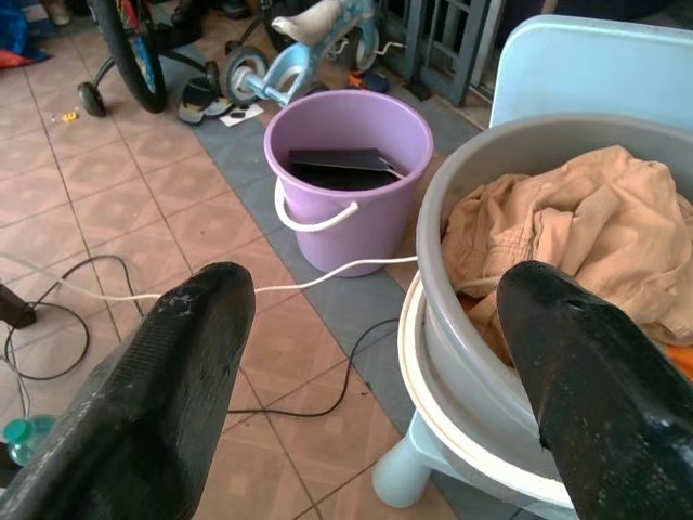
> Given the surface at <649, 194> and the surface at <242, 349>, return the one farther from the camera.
The surface at <649, 194>.
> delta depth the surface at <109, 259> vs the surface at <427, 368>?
Around 26.2 in.
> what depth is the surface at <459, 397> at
Around 12.1 in.
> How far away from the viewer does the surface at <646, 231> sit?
Around 12.6 in.
